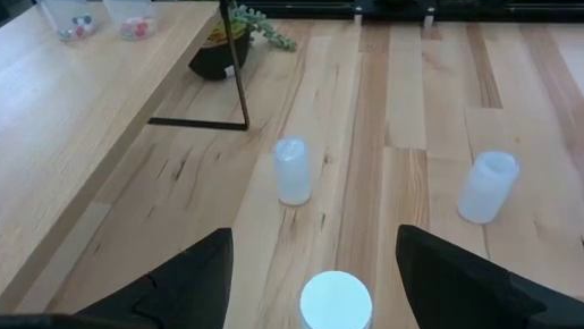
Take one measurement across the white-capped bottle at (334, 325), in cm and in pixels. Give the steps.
Real size ≈ 3.5 cm
Edges: (302, 325), (369, 325)
Size in pixels = 369 − 302 = 67 px
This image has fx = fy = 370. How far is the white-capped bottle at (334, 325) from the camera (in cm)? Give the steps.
Distance from the camera = focal length × real size / size in pixels = 370 × 3.5 / 67 = 19.3 cm
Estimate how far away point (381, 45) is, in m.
0.55
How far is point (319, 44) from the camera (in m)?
0.56
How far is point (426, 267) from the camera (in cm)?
8.7
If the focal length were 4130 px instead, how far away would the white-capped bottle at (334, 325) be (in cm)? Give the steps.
Distance from the camera = focal length × real size / size in pixels = 4130 × 3.5 / 67 = 215.7 cm
